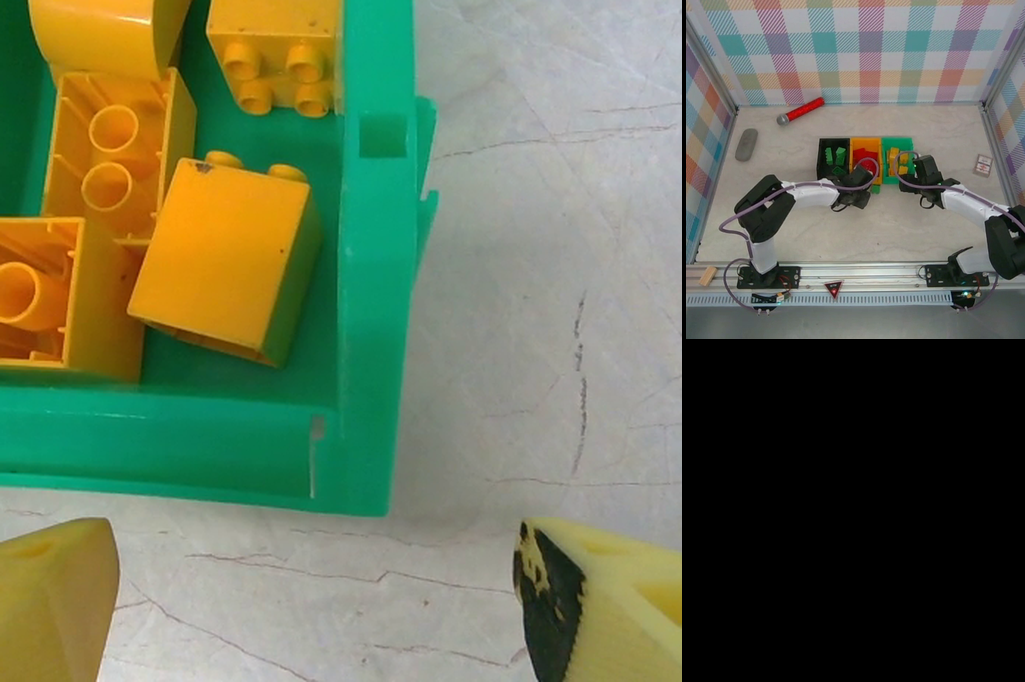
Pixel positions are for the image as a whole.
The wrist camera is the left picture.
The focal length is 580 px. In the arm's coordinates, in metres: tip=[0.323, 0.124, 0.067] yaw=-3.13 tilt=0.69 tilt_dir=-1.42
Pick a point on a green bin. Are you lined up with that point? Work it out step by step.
Green bin: pixel (372, 270)
Going straight down, the gripper lands at: (340, 517)
Offset right in the picture ~ 0.010 m
Offset up in the picture ~ 0.042 m
Picture right, in the arm's axes = (cos(yaw), sin(yaw)) = (cos(-3.13), sin(-3.13)) = (-1.000, -0.012)
Picture up, in the arm's axes = (-sin(yaw), cos(yaw)) = (0.012, -1.000)
Move = offset right * picture right + offset up * picture up = 0.010 * (-1.000, -0.012) + 0.042 * (0.012, -1.000) = (-0.009, -0.042) m
New position = tip + move = (0.323, 0.124) + (-0.009, -0.042) = (0.314, 0.082) m
Distance to move = sqrt((-0.009)**2 + (-0.042)**2) = 0.043 m
Lined up (within 0.02 m)? 0.043 >= 0.02, so no
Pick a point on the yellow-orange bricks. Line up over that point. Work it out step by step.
Yellow-orange bricks: pixel (226, 262)
Going straight down, the gripper lands at: (340, 517)
Offset right in the picture ~ -0.020 m
Offset up in the picture ~ 0.056 m
Picture right, in the arm's axes = (cos(yaw), sin(yaw)) = (cos(-3.13), sin(-3.13)) = (-1.000, -0.012)
Picture up, in the arm's axes = (-sin(yaw), cos(yaw)) = (0.012, -1.000)
Move = offset right * picture right + offset up * picture up = -0.020 * (-1.000, -0.012) + 0.056 * (0.012, -1.000) = (0.021, -0.056) m
New position = tip + move = (0.323, 0.124) + (0.021, -0.056) = (0.344, 0.068) m
Distance to move = sqrt(0.021**2 + (-0.056)**2) = 0.060 m
Lined up to begin with (within 0.02 m)? 0.060 >= 0.02, so no
